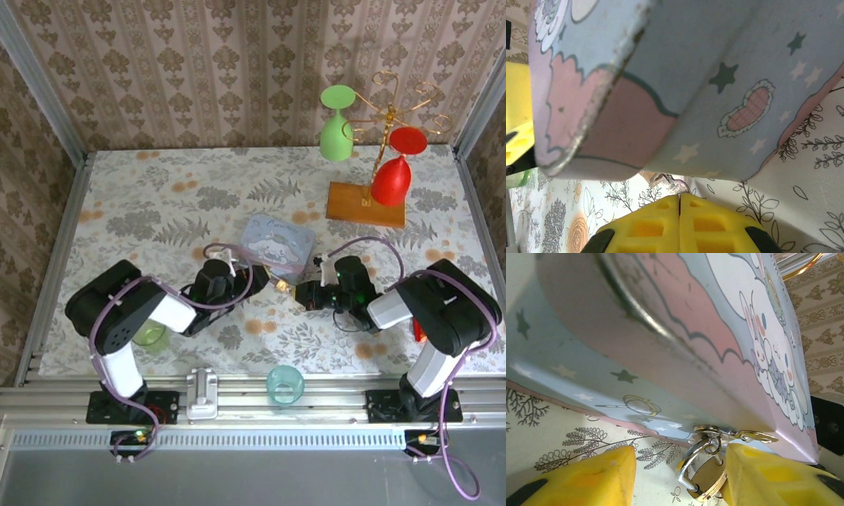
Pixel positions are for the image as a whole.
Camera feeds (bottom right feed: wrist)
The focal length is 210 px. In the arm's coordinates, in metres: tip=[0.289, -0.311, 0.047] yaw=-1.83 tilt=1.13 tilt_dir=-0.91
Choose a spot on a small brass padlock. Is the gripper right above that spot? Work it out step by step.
Small brass padlock: pixel (709, 482)
Spot straight below the gripper: (680, 455)
Error right in the picture ≈ 0.052 m
Error up in the picture ≈ -0.017 m
Picture right, in the arm's axes = (cos(yaw), sin(yaw)) = (cos(-1.83), sin(-1.83)) = (-0.256, -0.967)
Picture up, in the arm's axes = (-sin(yaw), cos(yaw)) = (0.967, -0.256)
Move = error right * picture right + error up * picture up = 0.052 * (-0.256, -0.967) + (-0.017) * (0.967, -0.256) = (-0.030, -0.046) m
New position = tip + move = (0.289, -0.311) + (-0.030, -0.046) = (0.259, -0.357) m
Length of the move = sqrt((-0.030)^2 + (-0.046)^2) = 0.055 m
Lined up (within 0.02 m)? 0.055 >= 0.02, so no
